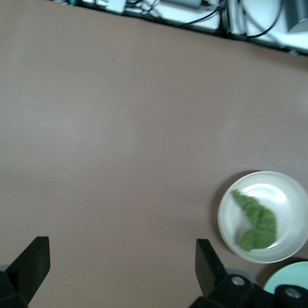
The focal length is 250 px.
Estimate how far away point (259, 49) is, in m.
0.56
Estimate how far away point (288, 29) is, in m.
0.55
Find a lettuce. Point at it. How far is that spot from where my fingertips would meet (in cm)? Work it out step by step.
Where the fingertips would meet: at (123, 250), depth ≈ 16.4 cm
Lettuce: at (257, 221), depth ≈ 53.3 cm
Forward = object depth - fingertip depth = 53.3 - 16.4 = 36.9 cm
Right of the fingertips ≈ 26.7 cm
Down from the fingertips ≈ 7.8 cm
Total distance = √(forward² + right² + down²) = √(36.9² + 26.7² + 7.8²) = 46.2 cm
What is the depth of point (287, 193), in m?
0.54
